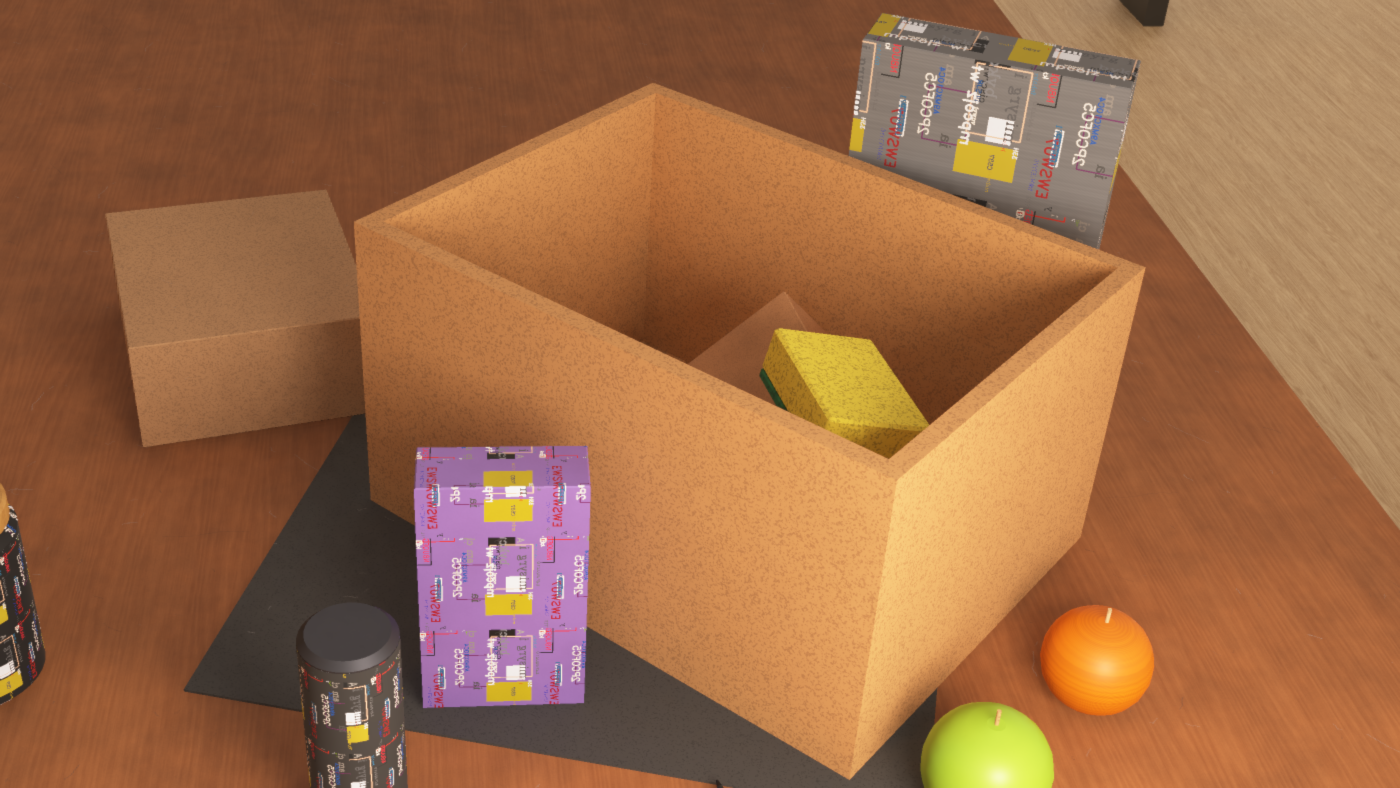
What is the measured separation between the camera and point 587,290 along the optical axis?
127.0 centimetres

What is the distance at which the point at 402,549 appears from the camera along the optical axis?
1.134m

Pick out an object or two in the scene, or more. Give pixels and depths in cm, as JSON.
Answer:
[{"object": "sponge", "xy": [841, 389], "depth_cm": 98.8}]

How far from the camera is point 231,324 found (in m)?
1.194

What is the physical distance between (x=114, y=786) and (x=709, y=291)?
56.8 centimetres

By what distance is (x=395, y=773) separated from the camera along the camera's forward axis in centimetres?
91.3

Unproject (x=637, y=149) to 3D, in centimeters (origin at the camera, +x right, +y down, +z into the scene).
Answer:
(-4.6, -18.2, 125.1)

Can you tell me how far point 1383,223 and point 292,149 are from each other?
2.504 metres

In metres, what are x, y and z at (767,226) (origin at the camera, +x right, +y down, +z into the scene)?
(0.049, -0.122, 1.229)

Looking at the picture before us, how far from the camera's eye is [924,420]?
98.4 cm

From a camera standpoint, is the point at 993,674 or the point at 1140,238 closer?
the point at 993,674

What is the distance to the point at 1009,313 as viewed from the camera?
1.130m

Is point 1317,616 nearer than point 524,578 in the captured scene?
No

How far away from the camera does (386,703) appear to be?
0.879m

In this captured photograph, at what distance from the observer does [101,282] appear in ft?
4.578

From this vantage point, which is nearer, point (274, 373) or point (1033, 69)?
point (1033, 69)

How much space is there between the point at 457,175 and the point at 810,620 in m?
0.388

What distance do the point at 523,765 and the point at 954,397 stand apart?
1.349 ft
